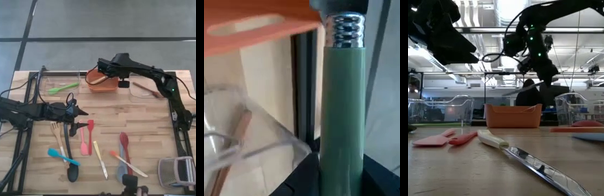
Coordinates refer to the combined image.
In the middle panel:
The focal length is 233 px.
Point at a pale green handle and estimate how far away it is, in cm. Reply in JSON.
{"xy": [341, 135], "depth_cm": 8.4}
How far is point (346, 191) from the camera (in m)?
0.085
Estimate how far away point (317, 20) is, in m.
0.148
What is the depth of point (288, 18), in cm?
14.7
